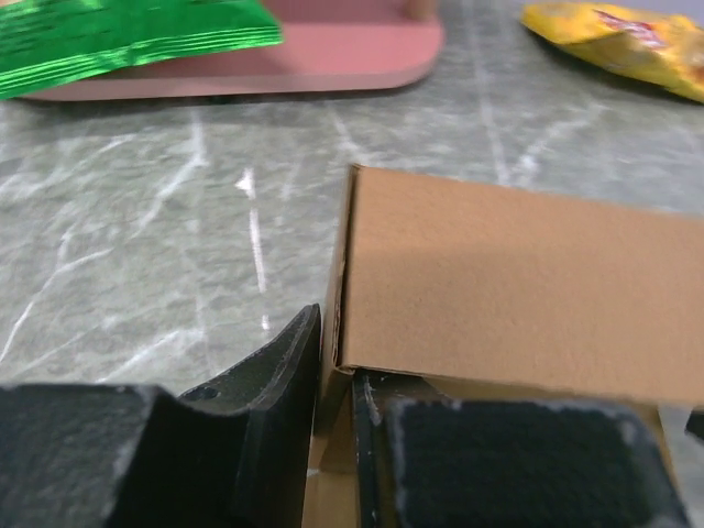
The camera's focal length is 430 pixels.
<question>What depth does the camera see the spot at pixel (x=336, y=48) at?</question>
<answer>35.1cm</answer>
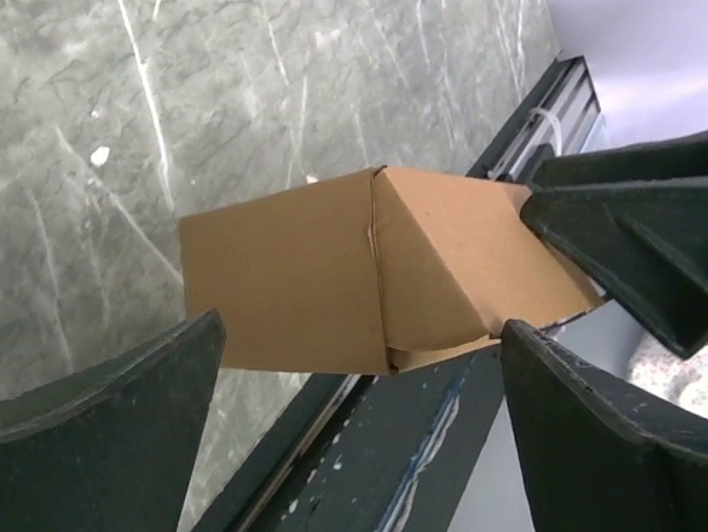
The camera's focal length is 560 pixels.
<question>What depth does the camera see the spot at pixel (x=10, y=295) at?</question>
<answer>18.0cm</answer>
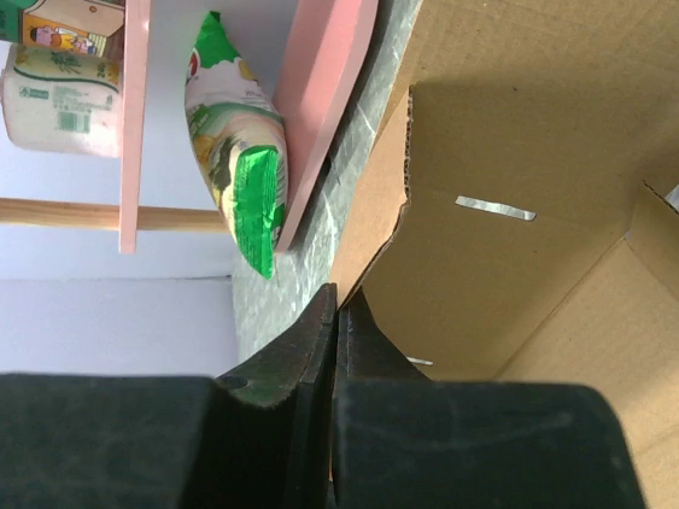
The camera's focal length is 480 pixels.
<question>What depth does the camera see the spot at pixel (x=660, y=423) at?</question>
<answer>16.8cm</answer>
